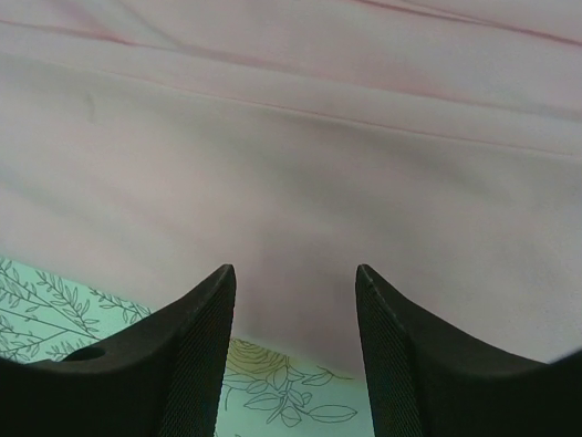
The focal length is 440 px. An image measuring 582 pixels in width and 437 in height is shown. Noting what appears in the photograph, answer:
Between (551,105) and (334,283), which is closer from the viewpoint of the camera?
(551,105)

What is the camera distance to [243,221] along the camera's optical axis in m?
0.180

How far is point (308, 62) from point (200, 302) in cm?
10.2

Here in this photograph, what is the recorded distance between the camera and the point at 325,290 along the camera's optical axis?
176 mm

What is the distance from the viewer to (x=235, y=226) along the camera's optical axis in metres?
0.181

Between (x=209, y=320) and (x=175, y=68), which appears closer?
(x=209, y=320)

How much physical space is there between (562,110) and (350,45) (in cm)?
7.7

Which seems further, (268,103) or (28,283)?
(28,283)

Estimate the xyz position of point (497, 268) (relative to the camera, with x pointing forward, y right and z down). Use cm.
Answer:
(15.9, 7.7, 1.8)

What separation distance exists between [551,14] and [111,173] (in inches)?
7.06

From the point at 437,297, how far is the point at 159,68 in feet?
0.472

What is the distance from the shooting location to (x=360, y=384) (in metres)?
0.180

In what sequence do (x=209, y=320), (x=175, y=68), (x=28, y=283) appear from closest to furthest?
(x=209, y=320) < (x=175, y=68) < (x=28, y=283)

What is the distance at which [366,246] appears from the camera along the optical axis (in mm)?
170

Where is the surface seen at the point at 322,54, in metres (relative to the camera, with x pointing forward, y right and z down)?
(0.162, 0.012, -0.061)

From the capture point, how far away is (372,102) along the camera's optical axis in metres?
0.160

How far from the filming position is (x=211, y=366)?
10.9 centimetres

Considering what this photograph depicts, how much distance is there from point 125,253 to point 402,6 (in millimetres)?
152

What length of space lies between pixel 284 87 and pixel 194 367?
11.3 cm

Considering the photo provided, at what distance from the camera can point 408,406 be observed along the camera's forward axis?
0.075 metres

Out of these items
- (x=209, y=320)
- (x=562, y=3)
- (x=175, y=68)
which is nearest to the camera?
(x=209, y=320)

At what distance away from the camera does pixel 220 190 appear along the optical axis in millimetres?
180

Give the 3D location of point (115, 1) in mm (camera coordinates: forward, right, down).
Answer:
(178, -72, -89)
